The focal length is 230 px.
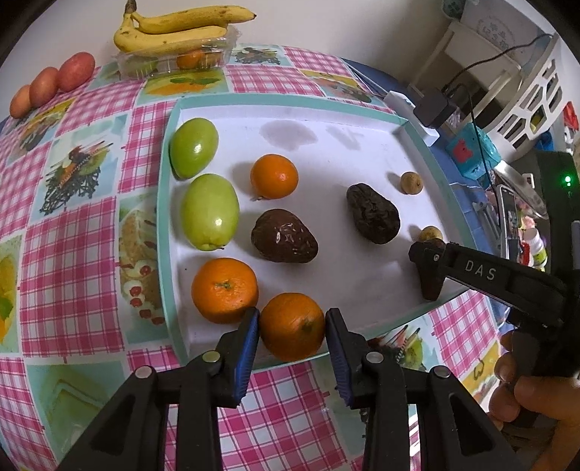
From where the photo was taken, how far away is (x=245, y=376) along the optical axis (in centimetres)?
7.3

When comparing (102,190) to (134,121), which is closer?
(102,190)

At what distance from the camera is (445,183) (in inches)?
9.05

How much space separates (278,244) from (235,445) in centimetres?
13.5

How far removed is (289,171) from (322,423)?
0.590 ft

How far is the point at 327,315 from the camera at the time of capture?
10.7 centimetres

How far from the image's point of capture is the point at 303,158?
8.25 inches

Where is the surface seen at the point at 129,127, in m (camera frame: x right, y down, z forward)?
(-0.169, -0.119, 0.181)

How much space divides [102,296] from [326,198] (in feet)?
0.64

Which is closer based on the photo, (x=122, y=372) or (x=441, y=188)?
(x=122, y=372)

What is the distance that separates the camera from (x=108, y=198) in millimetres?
147

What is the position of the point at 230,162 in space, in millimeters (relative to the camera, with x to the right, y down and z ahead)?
(-50, -63, 186)

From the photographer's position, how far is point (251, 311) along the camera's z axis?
108 millimetres

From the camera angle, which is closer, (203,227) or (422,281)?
(203,227)

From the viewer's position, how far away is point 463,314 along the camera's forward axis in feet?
0.62

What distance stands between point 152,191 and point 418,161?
0.994 ft

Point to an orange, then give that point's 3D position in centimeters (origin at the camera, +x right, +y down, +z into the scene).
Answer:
(292, 328), at (0.1, 4.2, 9.8)

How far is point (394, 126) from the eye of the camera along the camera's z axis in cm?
27.0
